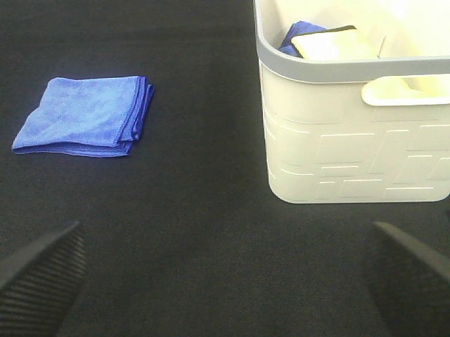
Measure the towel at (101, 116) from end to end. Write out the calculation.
Real size: about 17.5 cm
Opposite edges: (28, 116), (144, 116)
Apparent size = 144 - 28 = 116 px
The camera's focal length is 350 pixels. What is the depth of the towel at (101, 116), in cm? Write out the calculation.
Distance = focal length * real size / apparent size = 350 * 17.5 / 116 = 52.8 cm
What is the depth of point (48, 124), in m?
0.530
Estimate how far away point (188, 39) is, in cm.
70.7
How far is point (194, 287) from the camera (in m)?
0.373
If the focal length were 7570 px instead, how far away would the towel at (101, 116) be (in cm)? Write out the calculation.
Distance = focal length * real size / apparent size = 7570 * 17.5 / 116 = 1142.0 cm
